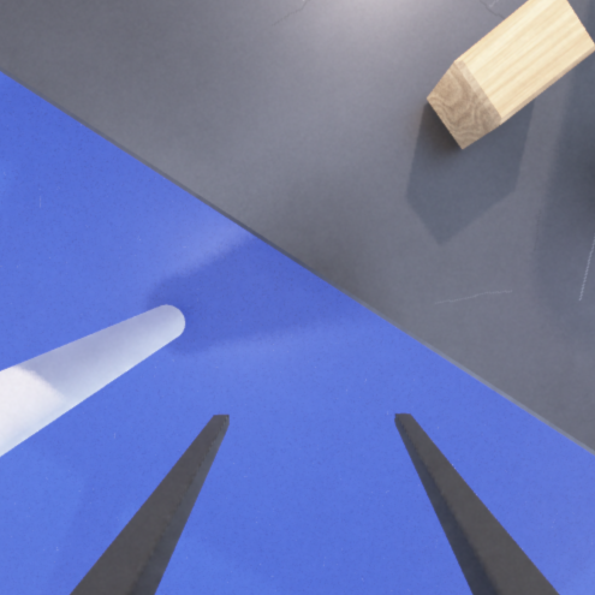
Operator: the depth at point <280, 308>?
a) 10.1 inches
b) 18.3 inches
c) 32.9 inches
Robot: c
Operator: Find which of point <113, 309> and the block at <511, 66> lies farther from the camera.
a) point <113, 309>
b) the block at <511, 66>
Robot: a
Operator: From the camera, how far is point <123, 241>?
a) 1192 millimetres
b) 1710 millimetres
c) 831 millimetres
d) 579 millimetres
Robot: c
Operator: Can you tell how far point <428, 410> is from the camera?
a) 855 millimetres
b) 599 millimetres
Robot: a
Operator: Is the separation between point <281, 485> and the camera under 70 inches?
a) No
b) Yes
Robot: b
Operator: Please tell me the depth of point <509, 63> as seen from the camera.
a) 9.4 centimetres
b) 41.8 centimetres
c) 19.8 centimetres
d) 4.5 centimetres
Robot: a
